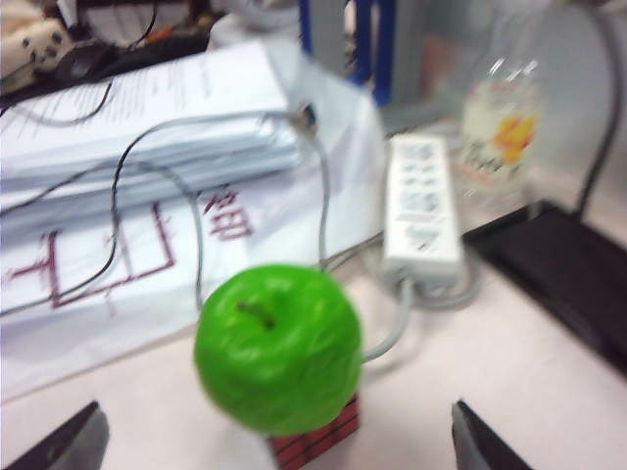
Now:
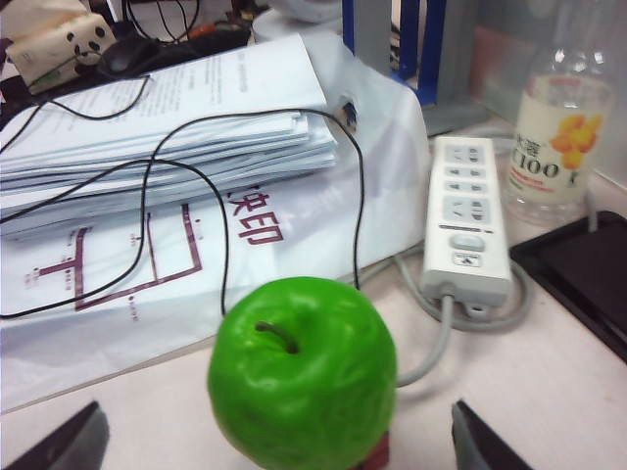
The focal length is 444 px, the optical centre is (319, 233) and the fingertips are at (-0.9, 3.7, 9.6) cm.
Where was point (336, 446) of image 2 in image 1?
[311, 403]
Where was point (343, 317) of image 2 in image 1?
[313, 295]
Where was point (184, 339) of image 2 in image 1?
[162, 330]
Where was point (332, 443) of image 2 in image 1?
[308, 401]
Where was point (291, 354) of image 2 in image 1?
[269, 329]
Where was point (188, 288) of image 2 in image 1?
[163, 283]
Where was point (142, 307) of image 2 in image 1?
[118, 303]
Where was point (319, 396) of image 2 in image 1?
[295, 361]
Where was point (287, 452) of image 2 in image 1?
[269, 412]
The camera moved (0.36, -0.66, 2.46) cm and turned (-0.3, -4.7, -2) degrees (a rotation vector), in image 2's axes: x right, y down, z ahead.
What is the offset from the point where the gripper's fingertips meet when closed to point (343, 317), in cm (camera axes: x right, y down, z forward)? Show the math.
In image 1: (313, 295)
Lens distortion: small
With the camera's turn undone = (313, 295) rotated by (0.3, 4.7, 2) degrees = (347, 293)
Shift in y = 293 - 317 = -24 px
Pixels from centre = 293 - 233 = 60 px
Depth = (focal length * move down - pixels from centre * move ahead) / shift = (444 * (-0.66) - 60 * 2.46) / (-24) = (-293.04 - 147.6) / (-24) = -440.64 / (-24) = 18.4 cm
Right of the camera = (x - centre x) * depth / focal length = (343 - 319) * 18.4 / 444 = 1.0 cm
Down from the camera = (y - centre y) * depth / focal length = (317 - 233) * 18.4 / 444 = 3.5 cm
From the fingertips = (right, down, depth) - fingertips = (1.0, 3.5, 18.4) - (-0.9, 3.7, 9.6) = (1.9, -0.2, 8.8) cm
Would the fingertips close on that exact spot? no
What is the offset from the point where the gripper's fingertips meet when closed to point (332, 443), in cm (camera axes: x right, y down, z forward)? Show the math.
In image 1: (308, 401)
Lens distortion: small
With the camera's turn undone = (308, 401) rotated by (0.3, 4.7, 2) degrees = (339, 399)
Shift in y = 399 - 443 = -44 px
Pixels from centre = 399 - 233 = 166 px
Depth = (focal length * move down - pixels from centre * move ahead) / shift = (444 * (-0.66) - 166 * 2.46) / (-44) = (-293.04 - 408.36) / (-44) = -701.4 / (-44) = 15.9 cm
Right of the camera = (x - centre x) * depth / focal length = (332 - 319) * 15.9 / 444 = 0.5 cm
Down from the camera = (y - centre y) * depth / focal length = (443 - 233) * 15.9 / 444 = 7.5 cm
From the fingertips = (right, down, depth) - fingertips = (0.5, 7.5, 15.9) - (-0.9, 3.7, 9.6) = (1.4, 3.8, 6.3) cm
Would the fingertips close on that exact spot? no
